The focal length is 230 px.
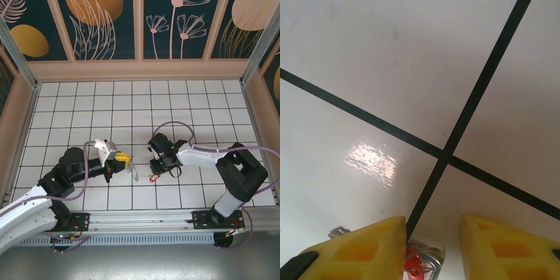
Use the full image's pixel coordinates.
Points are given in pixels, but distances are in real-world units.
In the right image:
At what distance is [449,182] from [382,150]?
29 millimetres

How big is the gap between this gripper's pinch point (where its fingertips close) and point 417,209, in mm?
9

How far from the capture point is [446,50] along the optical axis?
0.261ft

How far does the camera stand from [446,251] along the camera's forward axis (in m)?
0.096

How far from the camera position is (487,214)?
3.47 inches

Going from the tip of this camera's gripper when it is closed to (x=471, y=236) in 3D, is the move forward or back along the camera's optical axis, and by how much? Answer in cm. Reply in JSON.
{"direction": "back", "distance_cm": 2.1}

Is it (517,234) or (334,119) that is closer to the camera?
(517,234)

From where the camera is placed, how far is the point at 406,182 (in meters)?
0.094

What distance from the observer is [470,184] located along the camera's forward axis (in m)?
0.087

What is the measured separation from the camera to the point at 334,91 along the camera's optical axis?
0.306 ft

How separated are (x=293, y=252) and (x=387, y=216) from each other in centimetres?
5.9

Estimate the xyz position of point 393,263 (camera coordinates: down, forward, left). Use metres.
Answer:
(0.037, 0.068, 0.008)

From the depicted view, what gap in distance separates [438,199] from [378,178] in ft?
0.086

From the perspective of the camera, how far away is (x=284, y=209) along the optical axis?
113mm

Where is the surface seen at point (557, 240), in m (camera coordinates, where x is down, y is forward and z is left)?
(0.038, 0.084, -0.052)

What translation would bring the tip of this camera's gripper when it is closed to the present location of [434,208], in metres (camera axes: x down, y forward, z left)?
(-0.008, 0.001, -0.001)

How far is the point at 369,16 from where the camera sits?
84 mm

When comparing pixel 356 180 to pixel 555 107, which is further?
pixel 356 180

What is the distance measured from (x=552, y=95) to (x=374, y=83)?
6.3cm

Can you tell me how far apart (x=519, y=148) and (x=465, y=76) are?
0.032 meters

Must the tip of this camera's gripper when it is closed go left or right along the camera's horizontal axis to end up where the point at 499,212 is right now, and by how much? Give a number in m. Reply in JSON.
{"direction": "right", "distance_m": 0.025}

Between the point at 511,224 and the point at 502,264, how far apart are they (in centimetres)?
3.3

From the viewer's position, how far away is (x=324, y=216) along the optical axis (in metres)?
0.108

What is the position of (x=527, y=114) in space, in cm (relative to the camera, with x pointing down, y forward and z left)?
(-0.9, 7.7, -3.7)
